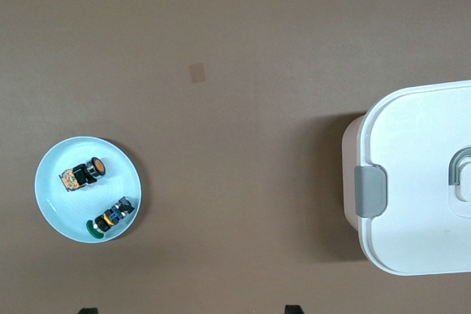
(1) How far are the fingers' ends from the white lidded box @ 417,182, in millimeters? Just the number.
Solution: 345
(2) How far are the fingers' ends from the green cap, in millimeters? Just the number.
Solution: 394
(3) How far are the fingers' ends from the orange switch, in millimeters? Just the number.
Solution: 418
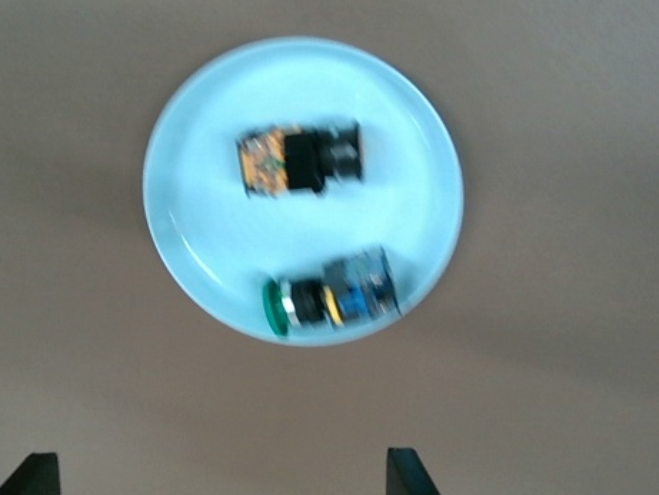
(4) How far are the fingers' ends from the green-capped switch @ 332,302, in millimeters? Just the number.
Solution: 170
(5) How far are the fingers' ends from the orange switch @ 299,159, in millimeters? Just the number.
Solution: 177
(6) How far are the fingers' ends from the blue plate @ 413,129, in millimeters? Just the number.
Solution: 219
